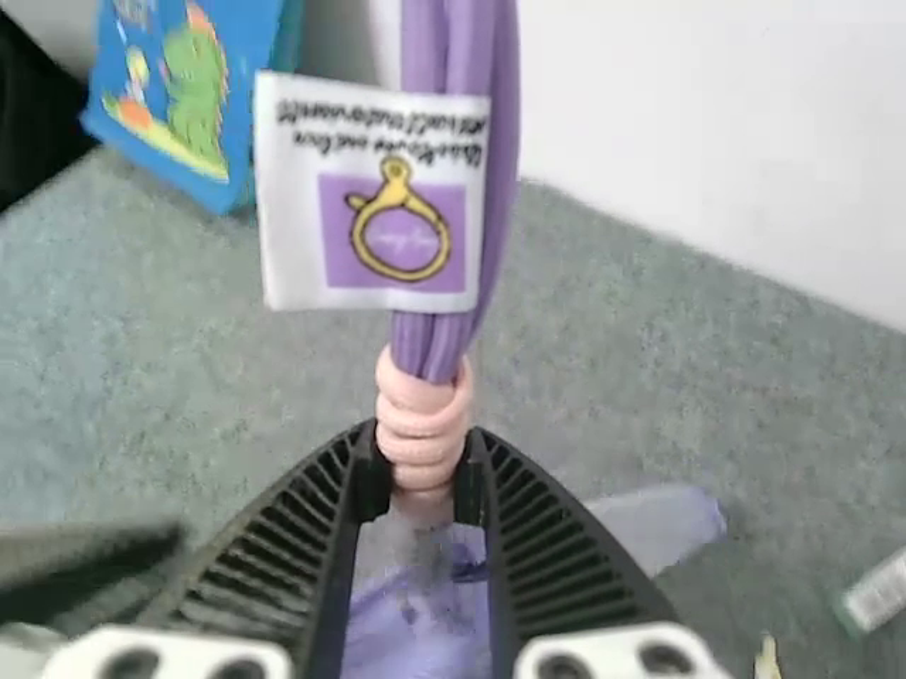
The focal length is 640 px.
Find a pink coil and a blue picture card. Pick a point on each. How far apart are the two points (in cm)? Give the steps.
Pink coil: at (421, 410), depth ≈ 10.3 cm
Blue picture card: at (191, 85), depth ≈ 50.0 cm
Gap across the image ≈ 29.5 cm
Depth gap = 50.0 - 10.3 = 39.7 cm
Distance = √(gap across the image² + depth gap²) = √(29.5² + 39.7²) = 49.5 cm
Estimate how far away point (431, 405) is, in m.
0.102
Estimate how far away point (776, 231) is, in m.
0.427
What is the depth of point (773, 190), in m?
0.409
